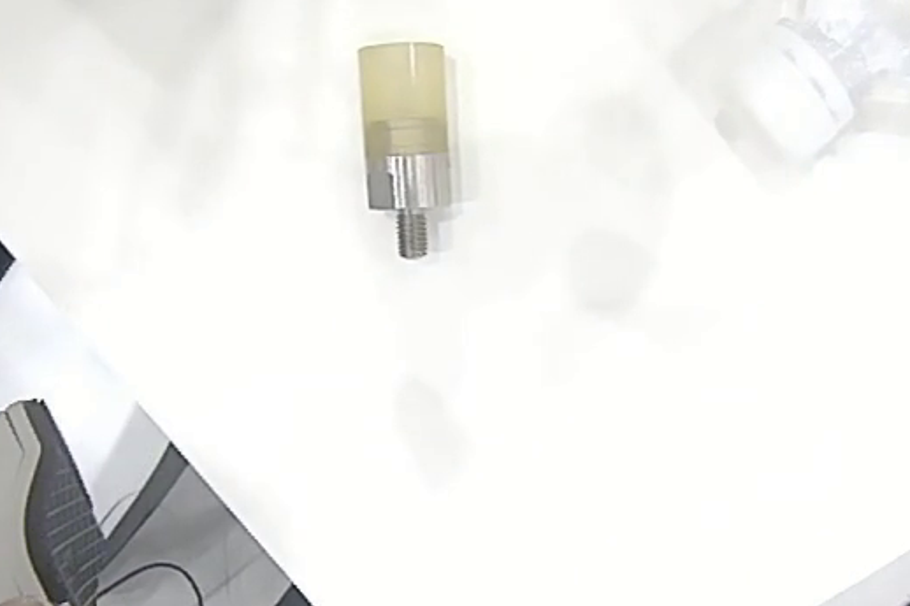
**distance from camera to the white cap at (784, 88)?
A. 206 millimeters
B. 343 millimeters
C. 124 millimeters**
A

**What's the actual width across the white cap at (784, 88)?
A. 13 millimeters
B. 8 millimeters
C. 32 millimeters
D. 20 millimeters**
C

